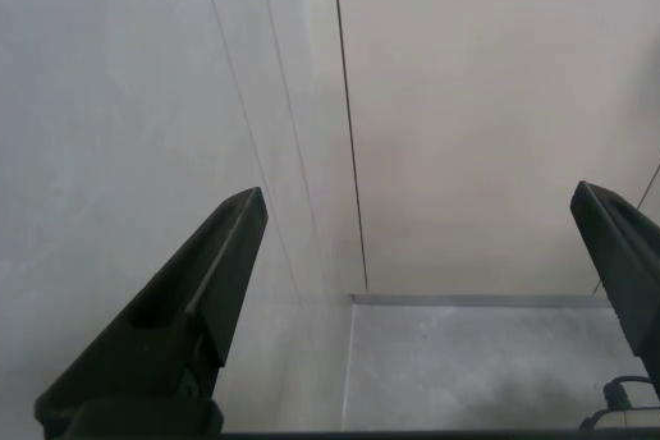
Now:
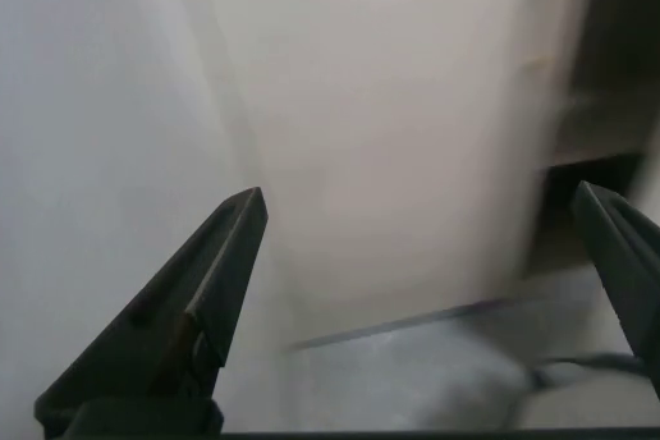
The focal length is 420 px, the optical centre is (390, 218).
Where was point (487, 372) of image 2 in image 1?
[549, 371]
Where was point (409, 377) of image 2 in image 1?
[462, 358]
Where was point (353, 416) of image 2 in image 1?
[398, 383]
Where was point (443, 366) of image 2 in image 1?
[500, 354]
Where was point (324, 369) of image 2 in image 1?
[375, 329]
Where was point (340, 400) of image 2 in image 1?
[387, 365]
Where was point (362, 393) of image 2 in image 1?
[410, 362]
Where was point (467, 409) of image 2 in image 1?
[519, 405]
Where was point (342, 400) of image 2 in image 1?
[388, 365]
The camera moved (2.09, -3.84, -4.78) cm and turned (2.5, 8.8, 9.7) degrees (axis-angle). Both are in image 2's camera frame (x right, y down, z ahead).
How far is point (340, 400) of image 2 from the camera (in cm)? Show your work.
Same point in image 1: (387, 365)
Lens distortion: small
Without the rotation = (387, 365) rotated by (-2.5, -8.8, -9.7) degrees = (349, 391)
Parallax in x = 349 - 340 = 9 px, too small to triangulate
Depth ≈ 78.3 cm
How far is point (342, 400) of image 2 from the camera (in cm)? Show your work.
Same point in image 1: (388, 365)
Lens distortion: small
Without the rotation = (388, 365) rotated by (-2.5, -8.8, -9.7) degrees = (350, 391)
Parallax in y = 391 - 400 = -9 px, too small to triangulate
Depth ≈ 78.3 cm
